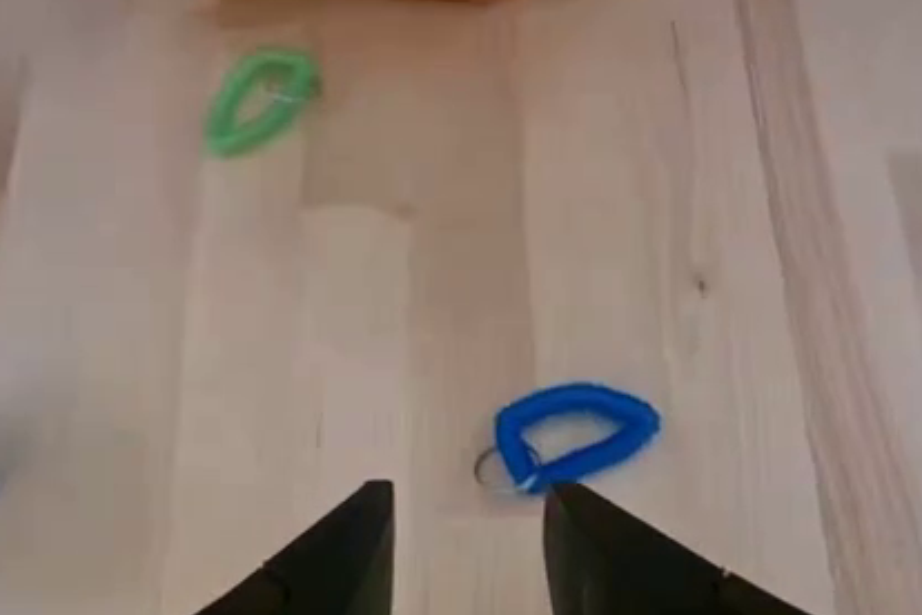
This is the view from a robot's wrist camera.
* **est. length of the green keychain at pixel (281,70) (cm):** 6.1
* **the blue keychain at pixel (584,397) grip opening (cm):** 3.3
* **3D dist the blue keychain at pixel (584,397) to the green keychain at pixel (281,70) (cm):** 20.4
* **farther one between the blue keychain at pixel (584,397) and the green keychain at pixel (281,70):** green keychain
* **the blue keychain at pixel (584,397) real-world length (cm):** 5.3
